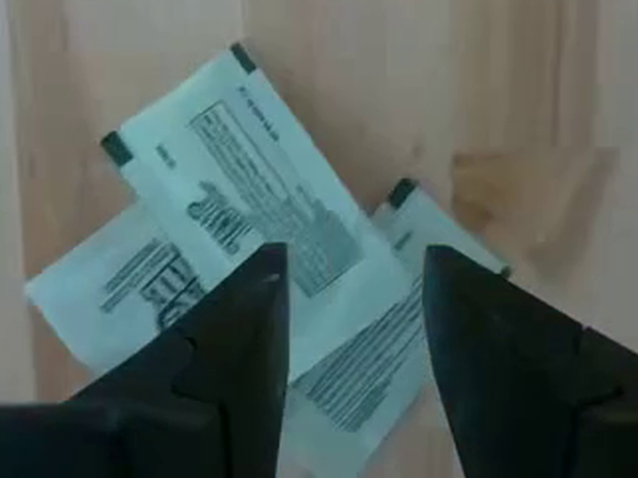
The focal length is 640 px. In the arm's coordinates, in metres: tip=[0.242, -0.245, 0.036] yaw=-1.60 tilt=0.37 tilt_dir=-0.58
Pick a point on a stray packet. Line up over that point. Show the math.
Stray packet: pixel (222, 165)
Where the gripper would land: (330, 251)
Gap right in the picture ≈ -0.022 m
Gap up in the picture ≈ 0.017 m
Picture right, in the arm's axes = (cos(yaw), sin(yaw)) = (cos(-1.60), sin(-1.60)) = (-0.029, -1.000)
Picture up, in the arm's axes = (-sin(yaw), cos(yaw)) = (1.000, -0.029)
Move = gap right · picture right + gap up · picture up = -0.022 · (-0.029, -1.000) + 0.017 · (1.000, -0.029) = (0.018, 0.022) m
New position = tip + move = (0.242, -0.245) + (0.018, 0.022) = (0.260, -0.223) m
Length of the move = √(0.018² + 0.022²) = 0.028 m
Already lined up (within 0.02 m)? 0.028 ≥ 0.02, so no
